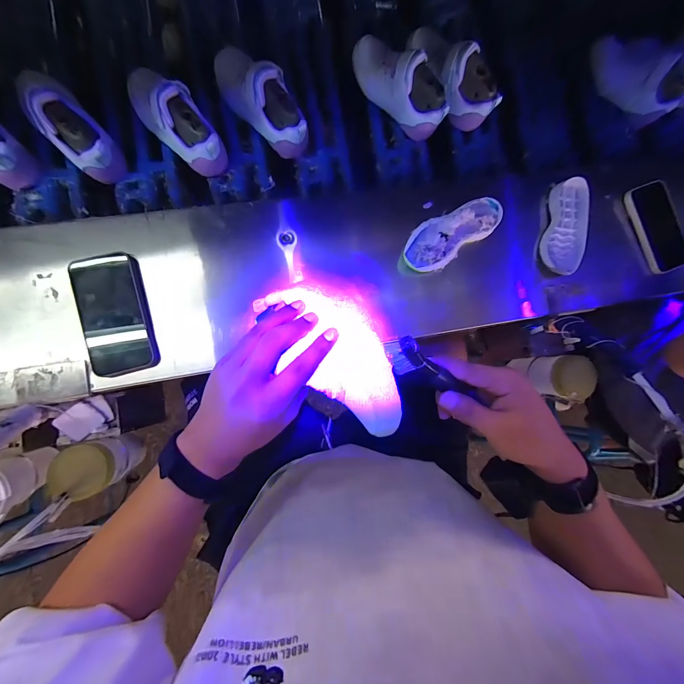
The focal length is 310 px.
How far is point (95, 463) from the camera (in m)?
0.43
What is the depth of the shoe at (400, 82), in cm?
49.6
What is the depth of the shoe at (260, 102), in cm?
47.2
